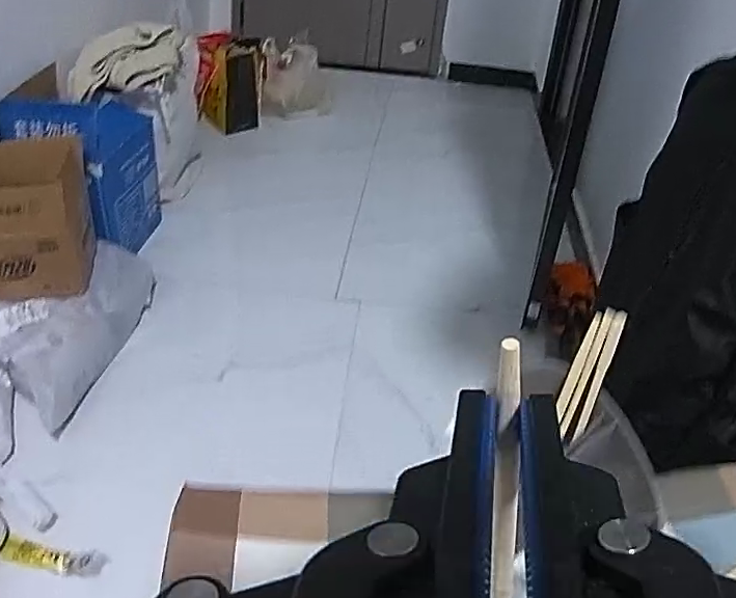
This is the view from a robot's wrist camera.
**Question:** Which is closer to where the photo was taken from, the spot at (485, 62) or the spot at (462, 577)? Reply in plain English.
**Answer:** The spot at (462, 577) is closer to the camera.

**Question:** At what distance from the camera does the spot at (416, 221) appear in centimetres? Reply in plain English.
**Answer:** 156.3 centimeters from the camera.

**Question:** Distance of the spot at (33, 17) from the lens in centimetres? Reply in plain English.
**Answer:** Somewhere near 117.7 centimeters.

